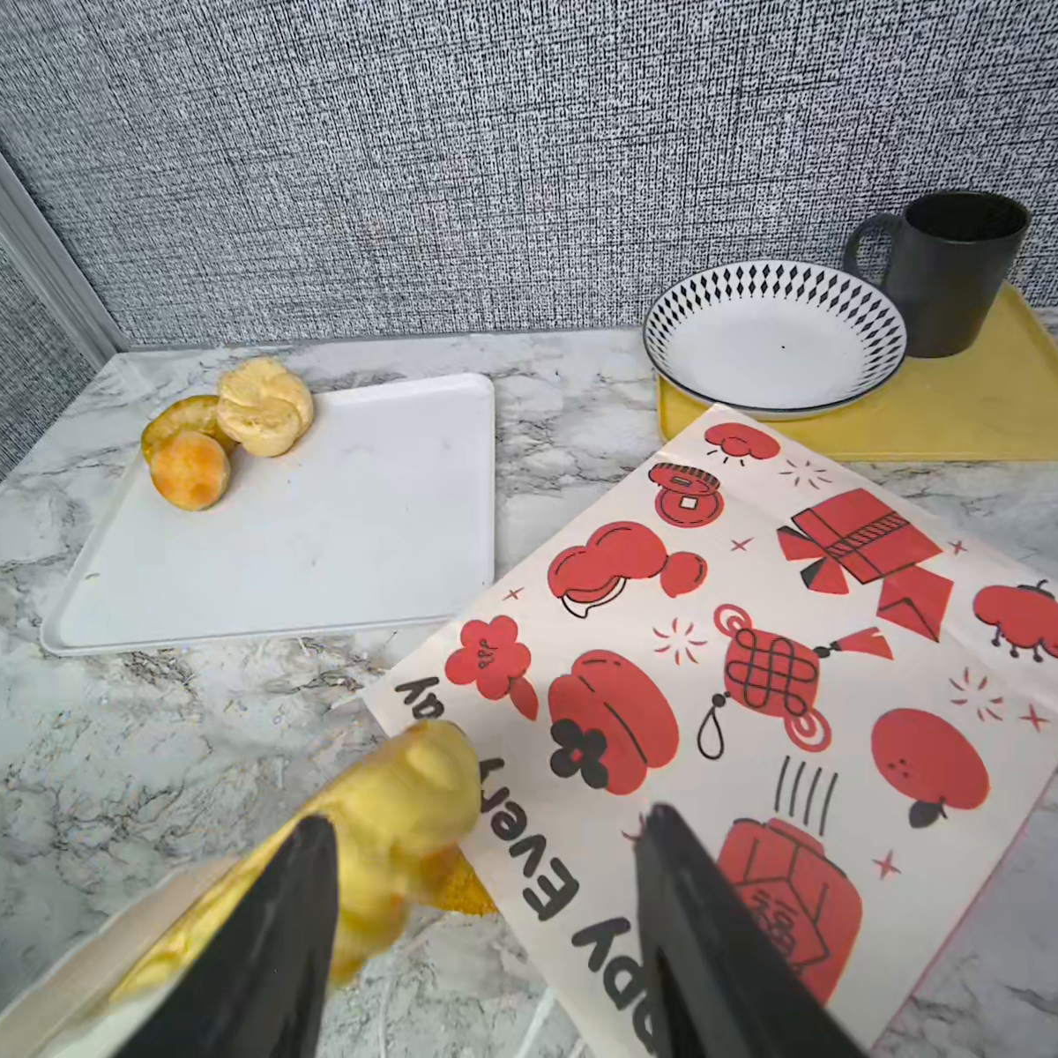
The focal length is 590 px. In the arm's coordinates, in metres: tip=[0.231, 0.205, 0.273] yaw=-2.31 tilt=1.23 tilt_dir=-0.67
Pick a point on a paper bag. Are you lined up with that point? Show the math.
Paper bag: pixel (800, 641)
Spot straight below the gripper: (570, 994)
Error right in the picture ≈ 0.114 m
Error up in the picture ≈ 0.116 m
Picture right, in the arm's axes = (cos(yaw), sin(yaw)) = (cos(-2.31), sin(-2.31)) = (-0.674, -0.739)
Picture up, in the arm's axes = (-sin(yaw), cos(yaw)) = (0.739, -0.674)
Move = error right × picture right + error up × picture up = 0.114 × (-0.674, -0.739) + 0.116 × (0.739, -0.674) = (0.009, -0.162) m
New position = tip + move = (0.231, 0.205) + (0.009, -0.162) = (0.240, 0.043) m
Distance to move = √(0.009² + (-0.162)²) = 0.162 m
Lined up (within 0.02 m)? 0.162 ≥ 0.02, so no
